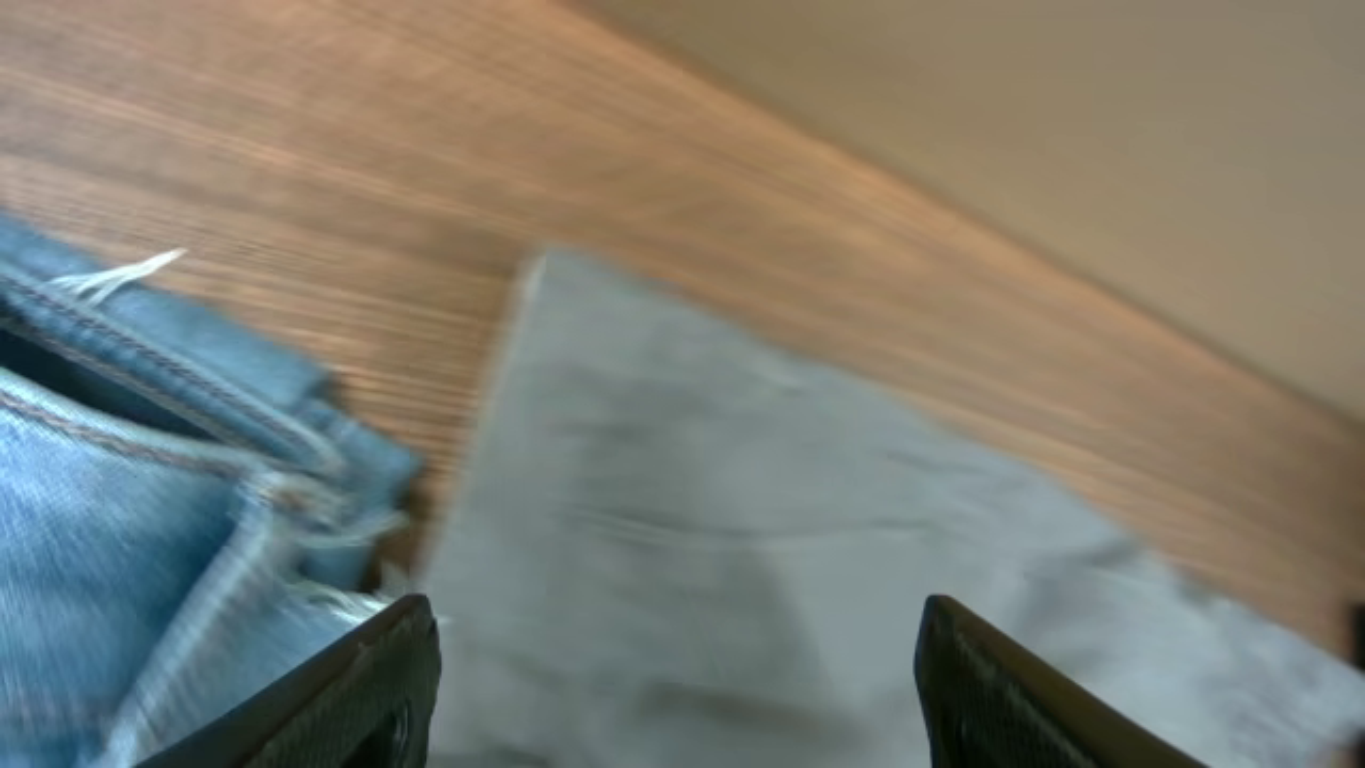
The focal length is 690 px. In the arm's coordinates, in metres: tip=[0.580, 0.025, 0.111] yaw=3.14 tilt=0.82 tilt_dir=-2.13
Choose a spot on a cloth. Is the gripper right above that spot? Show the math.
Cloth: pixel (717, 515)
Where the gripper would land: (471, 578)
Offset right in the image ≈ 0.082 m
Offset up in the image ≈ 0.020 m
Image right, in the arm's axes = (cos(yaw), sin(yaw)) = (cos(3.14), sin(3.14)) = (-1.000, 0.002)
Image up, in the arm's axes = (-sin(yaw), cos(yaw)) = (-0.002, -1.000)
Move = offset right × image right + offset up × image up = 0.082 × (-1.000, 0.002) + 0.020 × (-0.002, -1.000) = (-0.082, -0.020) m
Goal = tip + move = (0.580, 0.025) + (-0.082, -0.020) = (0.498, 0.005) m
Length of the move = √((-0.082)² + (-0.020)²) = 0.084 m
Lined up (within 0.02 m)? 0.084 ≥ 0.02, so no
